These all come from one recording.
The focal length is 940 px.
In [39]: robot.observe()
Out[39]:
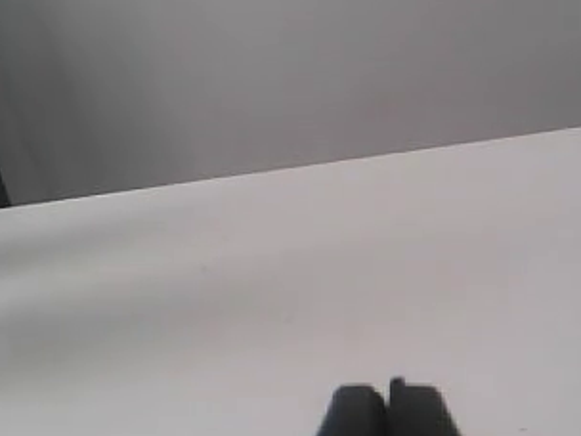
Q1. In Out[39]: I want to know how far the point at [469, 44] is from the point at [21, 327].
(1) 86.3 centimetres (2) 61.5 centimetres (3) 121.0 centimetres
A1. 2

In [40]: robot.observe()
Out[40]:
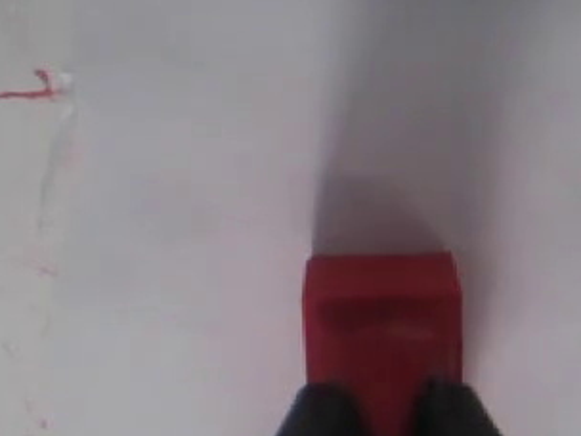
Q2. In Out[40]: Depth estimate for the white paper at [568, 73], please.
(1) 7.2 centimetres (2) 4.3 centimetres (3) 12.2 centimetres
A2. 3

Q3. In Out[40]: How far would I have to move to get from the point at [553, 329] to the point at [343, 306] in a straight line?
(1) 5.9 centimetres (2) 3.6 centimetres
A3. 2

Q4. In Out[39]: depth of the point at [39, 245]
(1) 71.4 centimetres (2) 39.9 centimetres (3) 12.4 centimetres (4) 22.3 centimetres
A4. 1

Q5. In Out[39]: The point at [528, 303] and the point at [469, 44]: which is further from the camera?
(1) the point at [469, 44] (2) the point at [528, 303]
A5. 1

